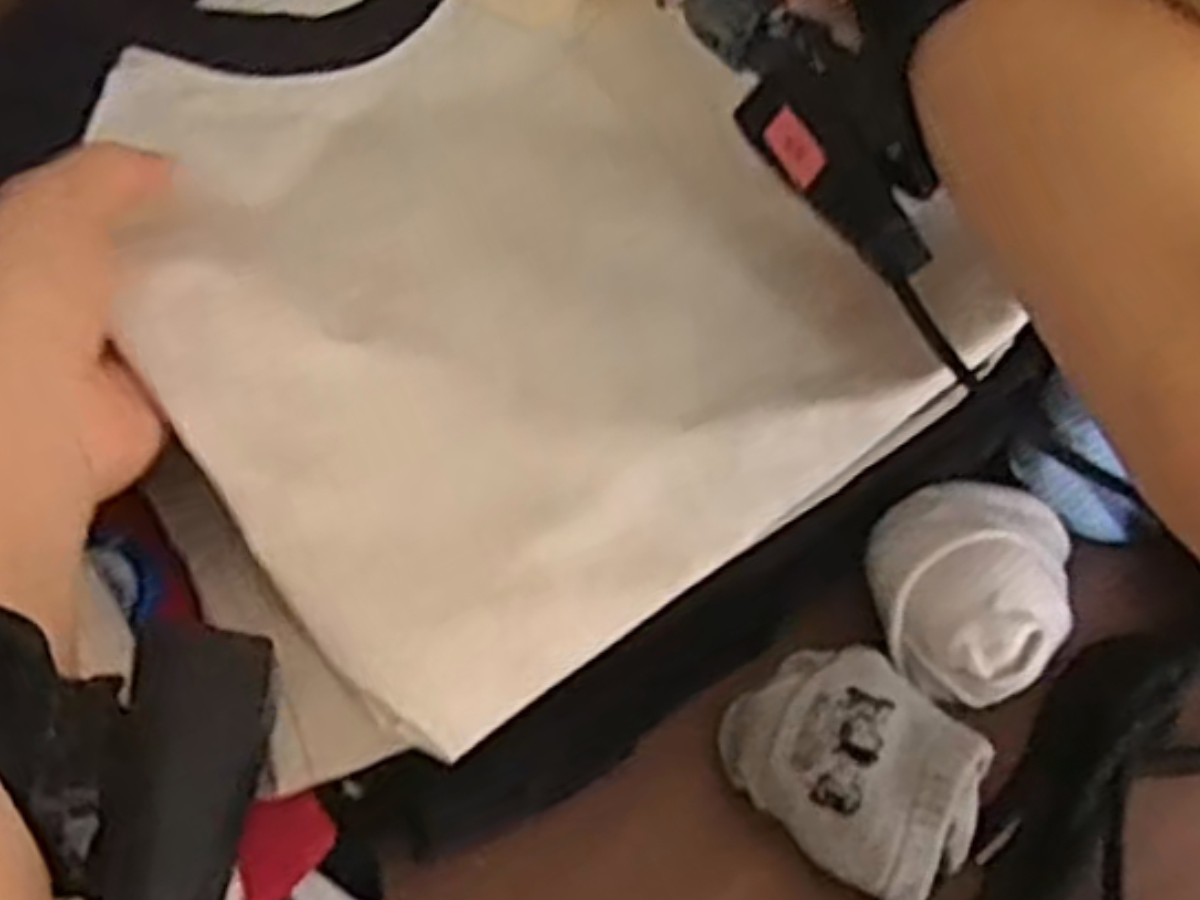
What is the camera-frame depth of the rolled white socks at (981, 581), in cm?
45.8
